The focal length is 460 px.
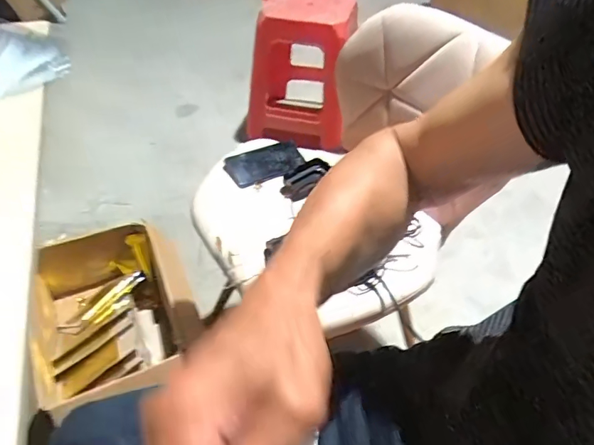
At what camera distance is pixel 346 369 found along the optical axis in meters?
0.471

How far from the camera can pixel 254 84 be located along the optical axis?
1.757 metres

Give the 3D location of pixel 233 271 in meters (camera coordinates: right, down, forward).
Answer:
(-0.105, 0.081, 0.762)

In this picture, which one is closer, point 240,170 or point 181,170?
point 240,170

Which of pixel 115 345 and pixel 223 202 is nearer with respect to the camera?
pixel 223 202

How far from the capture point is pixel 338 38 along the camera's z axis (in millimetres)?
1548

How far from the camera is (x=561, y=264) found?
1.143ft

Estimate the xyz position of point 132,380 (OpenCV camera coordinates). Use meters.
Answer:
(-0.319, 0.307, 0.888)

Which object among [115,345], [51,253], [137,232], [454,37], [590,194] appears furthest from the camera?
[137,232]

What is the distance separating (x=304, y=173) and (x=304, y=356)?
2.351ft

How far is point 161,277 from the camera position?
1.199 meters

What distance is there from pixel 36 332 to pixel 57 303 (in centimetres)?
23.1

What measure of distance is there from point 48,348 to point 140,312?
21.5 cm

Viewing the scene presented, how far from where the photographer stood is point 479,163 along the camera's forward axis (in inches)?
13.71

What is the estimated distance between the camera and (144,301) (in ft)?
3.764

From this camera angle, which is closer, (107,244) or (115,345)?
(115,345)

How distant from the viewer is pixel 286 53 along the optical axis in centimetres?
167.9

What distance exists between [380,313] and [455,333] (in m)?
0.214

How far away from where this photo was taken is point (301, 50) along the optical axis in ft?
5.695

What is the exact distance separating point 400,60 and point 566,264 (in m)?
0.580

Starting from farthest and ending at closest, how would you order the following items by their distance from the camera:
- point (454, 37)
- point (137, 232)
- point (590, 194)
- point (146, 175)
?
point (146, 175)
point (137, 232)
point (454, 37)
point (590, 194)

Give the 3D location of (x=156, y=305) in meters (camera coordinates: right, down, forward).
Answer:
(-0.359, 0.211, 1.166)

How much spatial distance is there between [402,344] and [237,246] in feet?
2.136
